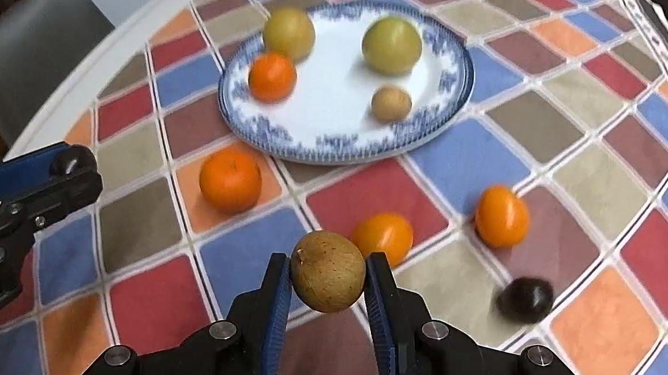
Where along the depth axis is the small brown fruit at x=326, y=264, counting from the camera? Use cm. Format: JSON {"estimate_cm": 10.4}
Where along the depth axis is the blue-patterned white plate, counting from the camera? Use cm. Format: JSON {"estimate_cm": 26.4}
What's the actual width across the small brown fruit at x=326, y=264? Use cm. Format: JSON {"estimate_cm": 2.3}
